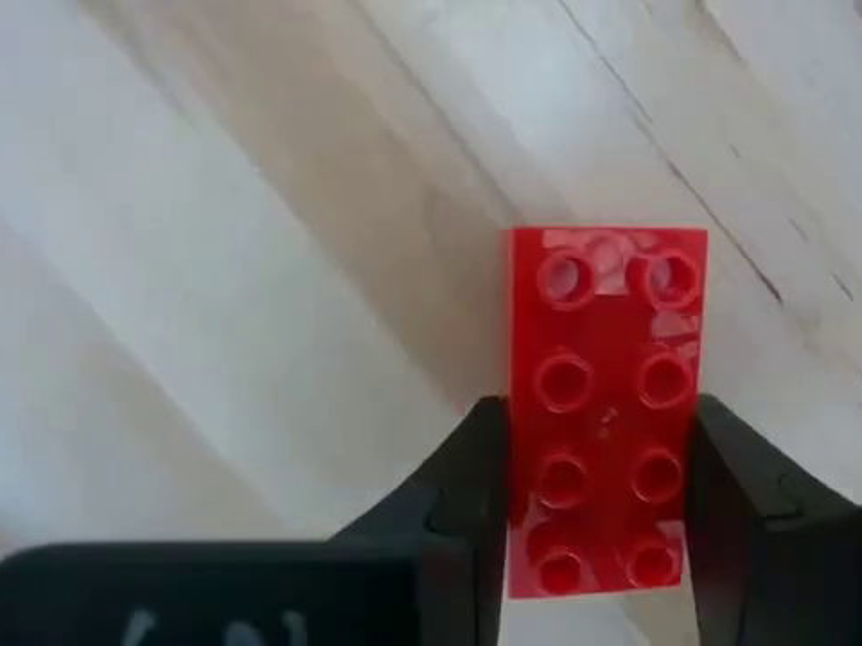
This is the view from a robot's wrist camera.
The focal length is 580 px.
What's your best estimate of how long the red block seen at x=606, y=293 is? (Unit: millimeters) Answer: Approx. 57 mm
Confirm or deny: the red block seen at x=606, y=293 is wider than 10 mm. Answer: Yes
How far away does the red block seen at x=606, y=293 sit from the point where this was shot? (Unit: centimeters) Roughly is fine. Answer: Approx. 9 cm
